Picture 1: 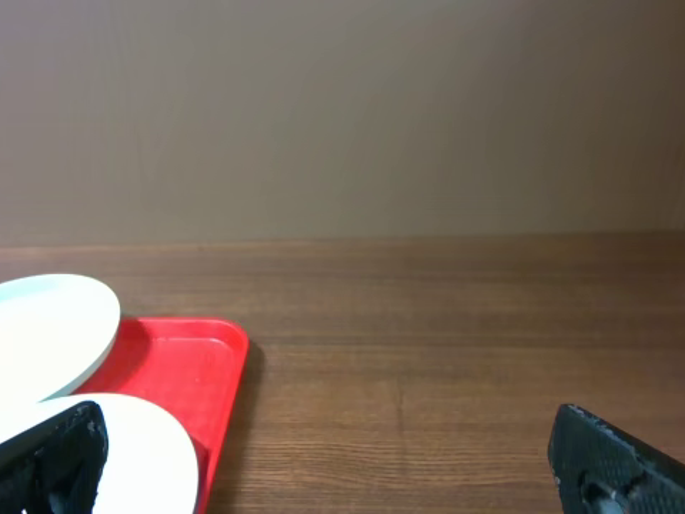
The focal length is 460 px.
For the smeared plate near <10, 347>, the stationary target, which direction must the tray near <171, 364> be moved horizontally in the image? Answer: left
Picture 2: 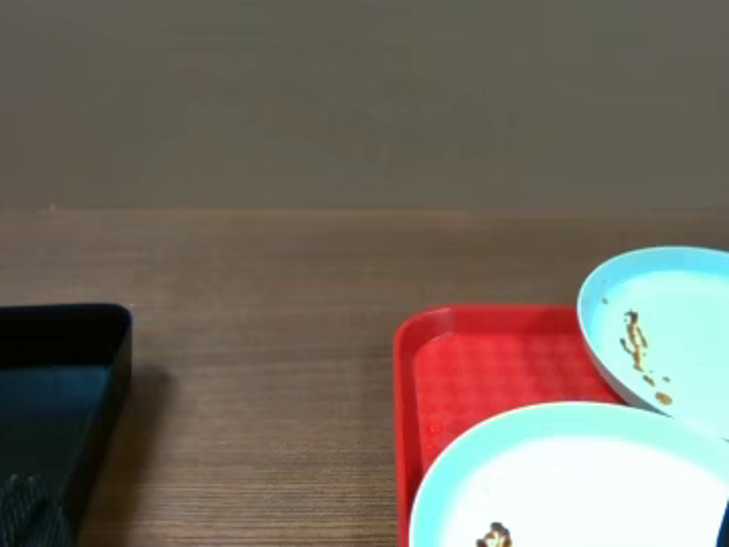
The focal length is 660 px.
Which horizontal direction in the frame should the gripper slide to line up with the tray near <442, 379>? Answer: right
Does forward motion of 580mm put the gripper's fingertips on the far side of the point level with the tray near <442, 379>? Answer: yes
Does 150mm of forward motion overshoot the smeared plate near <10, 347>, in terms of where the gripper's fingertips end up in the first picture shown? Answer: no
